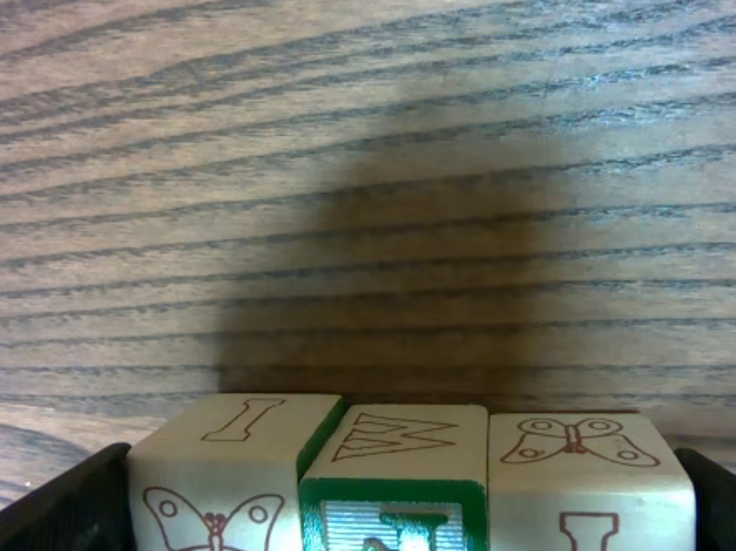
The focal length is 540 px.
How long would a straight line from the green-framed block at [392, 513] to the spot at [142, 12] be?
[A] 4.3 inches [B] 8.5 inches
[A] 4.3 inches
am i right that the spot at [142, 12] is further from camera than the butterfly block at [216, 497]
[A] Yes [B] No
[A] Yes
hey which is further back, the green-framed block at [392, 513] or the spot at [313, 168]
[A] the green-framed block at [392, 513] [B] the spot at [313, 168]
[B] the spot at [313, 168]
